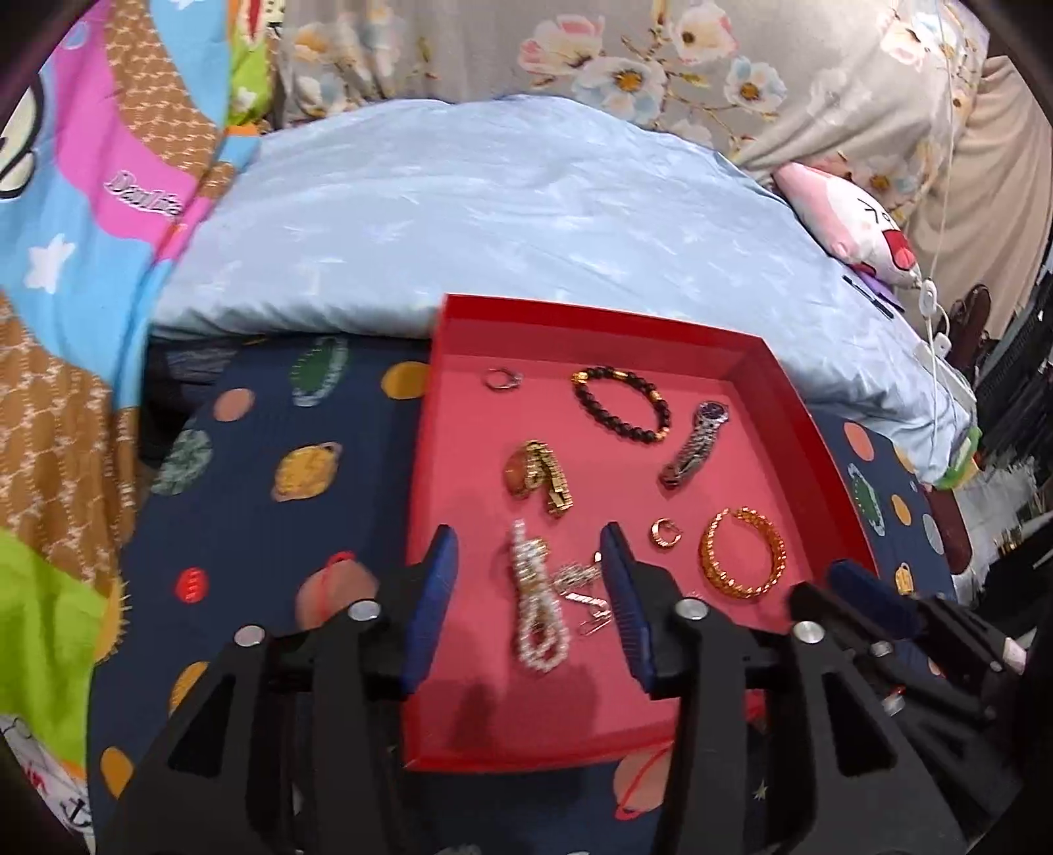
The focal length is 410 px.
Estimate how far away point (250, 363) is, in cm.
24.7
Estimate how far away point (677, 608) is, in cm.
7.6
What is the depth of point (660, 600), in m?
0.082
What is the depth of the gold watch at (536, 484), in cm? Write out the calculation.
True span ~ 4.1 cm
Edges: (518, 447), (553, 517)
Apparent span = sqrt((553 - 518)**2 + (517 - 447)**2) = 78 px
Distance from the camera = focal length * true span / apparent span = 410 * 4.1 / 78 = 21.6 cm
